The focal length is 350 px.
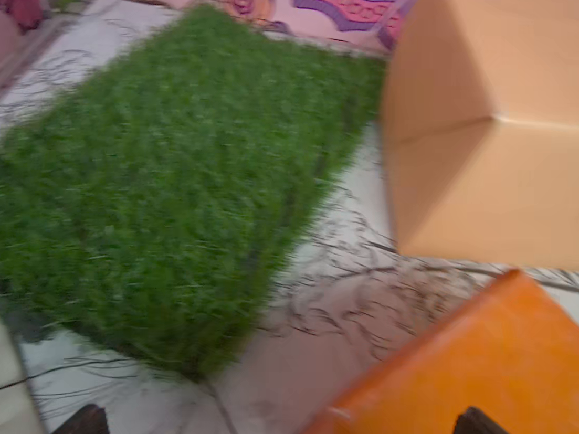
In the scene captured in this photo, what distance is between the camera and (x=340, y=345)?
0.233 meters

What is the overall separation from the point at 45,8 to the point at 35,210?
0.376m

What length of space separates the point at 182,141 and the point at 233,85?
3.16 inches

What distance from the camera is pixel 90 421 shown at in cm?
8.0

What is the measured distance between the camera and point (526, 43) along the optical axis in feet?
0.705

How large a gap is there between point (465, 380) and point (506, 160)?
0.362 feet

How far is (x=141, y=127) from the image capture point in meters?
0.270

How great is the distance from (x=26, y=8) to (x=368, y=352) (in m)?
0.540

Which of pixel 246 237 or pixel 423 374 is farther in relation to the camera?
pixel 246 237

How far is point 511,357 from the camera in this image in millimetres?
167

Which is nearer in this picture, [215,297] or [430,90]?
[215,297]

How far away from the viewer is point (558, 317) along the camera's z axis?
18.1 cm

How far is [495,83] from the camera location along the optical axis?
18.9 cm

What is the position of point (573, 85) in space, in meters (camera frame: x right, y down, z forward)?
(0.154, -0.067, 0.198)

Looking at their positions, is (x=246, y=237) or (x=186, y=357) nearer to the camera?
(x=186, y=357)

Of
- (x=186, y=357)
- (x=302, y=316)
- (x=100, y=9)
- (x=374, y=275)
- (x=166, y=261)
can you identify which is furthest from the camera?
(x=100, y=9)

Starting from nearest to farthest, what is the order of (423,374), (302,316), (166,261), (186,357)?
1. (423,374)
2. (186,357)
3. (166,261)
4. (302,316)

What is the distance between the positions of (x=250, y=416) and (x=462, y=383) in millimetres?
116

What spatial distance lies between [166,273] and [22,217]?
0.304 feet

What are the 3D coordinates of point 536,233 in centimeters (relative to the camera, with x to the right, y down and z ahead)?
(17.0, 1.1, 24.7)

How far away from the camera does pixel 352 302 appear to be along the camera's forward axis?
0.251 metres

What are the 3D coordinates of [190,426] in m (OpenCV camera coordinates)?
(-0.056, 0.111, 0.195)

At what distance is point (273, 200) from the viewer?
252 mm
